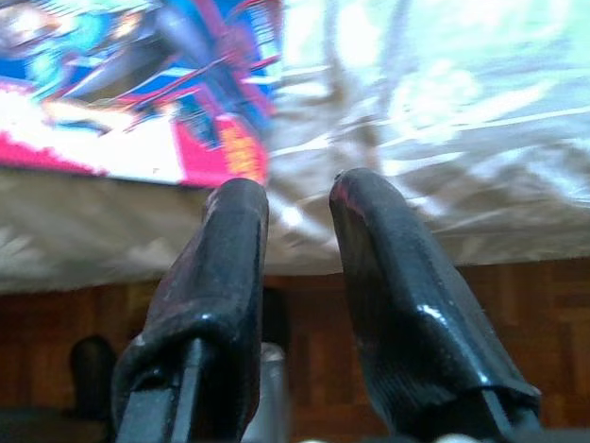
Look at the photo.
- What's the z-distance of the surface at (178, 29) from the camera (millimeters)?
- 205 mm
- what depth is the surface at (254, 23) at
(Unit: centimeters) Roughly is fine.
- 21 cm
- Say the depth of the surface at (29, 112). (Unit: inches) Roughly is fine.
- 8 in
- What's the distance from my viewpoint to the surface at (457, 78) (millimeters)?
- 227 mm
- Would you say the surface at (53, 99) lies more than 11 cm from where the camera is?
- yes
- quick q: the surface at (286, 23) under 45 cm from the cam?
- yes
